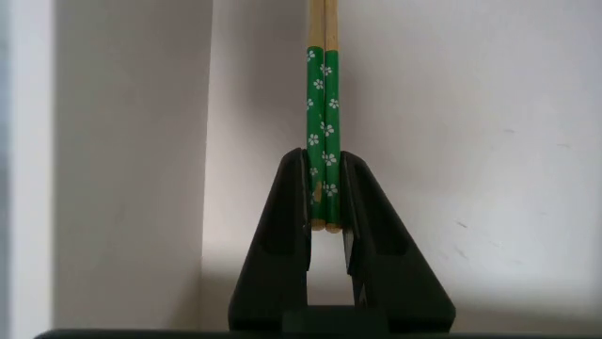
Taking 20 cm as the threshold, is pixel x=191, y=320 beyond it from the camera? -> Yes
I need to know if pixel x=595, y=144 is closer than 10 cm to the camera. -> No
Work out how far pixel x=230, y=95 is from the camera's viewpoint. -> 22.6 cm
